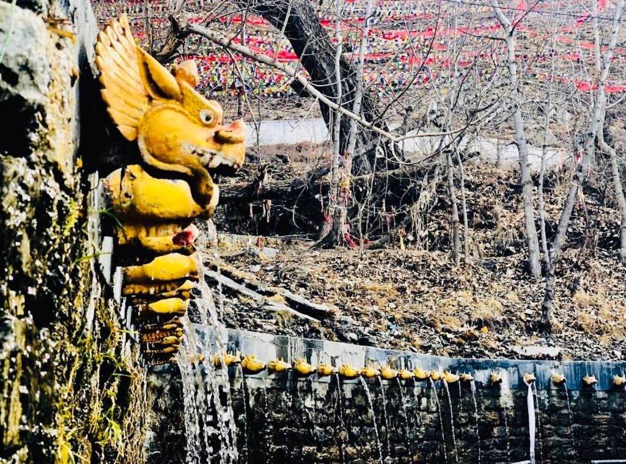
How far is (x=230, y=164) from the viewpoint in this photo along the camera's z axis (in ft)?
5.58

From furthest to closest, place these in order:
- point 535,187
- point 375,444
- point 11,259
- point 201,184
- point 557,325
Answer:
1. point 535,187
2. point 557,325
3. point 375,444
4. point 201,184
5. point 11,259

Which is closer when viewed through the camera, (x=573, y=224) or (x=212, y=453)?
(x=212, y=453)

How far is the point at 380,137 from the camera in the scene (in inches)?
430

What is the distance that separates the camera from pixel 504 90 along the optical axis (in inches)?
532

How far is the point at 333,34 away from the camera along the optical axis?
11305mm

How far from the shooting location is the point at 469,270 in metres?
12.2

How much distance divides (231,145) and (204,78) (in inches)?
495

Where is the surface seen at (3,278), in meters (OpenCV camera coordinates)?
(-0.49, 0.07, 1.10)

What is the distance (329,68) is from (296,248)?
324 cm

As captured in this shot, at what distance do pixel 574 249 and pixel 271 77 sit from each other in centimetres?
885

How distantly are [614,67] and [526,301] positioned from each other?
11671 mm

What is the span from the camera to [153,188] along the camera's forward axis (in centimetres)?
165

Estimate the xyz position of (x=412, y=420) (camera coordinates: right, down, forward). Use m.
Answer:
(0.97, 1.84, 6.77)

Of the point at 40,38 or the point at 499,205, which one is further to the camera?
the point at 499,205

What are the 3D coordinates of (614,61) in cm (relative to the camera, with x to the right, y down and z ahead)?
(874, -496, 2019)

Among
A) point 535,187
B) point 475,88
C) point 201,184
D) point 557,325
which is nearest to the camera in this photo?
point 201,184

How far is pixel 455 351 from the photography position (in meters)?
9.16

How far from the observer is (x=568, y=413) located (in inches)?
295

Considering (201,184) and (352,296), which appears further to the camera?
(352,296)

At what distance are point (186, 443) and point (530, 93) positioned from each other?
15473mm

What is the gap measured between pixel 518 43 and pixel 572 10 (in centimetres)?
171

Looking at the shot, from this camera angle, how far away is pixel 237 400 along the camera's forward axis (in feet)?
18.4
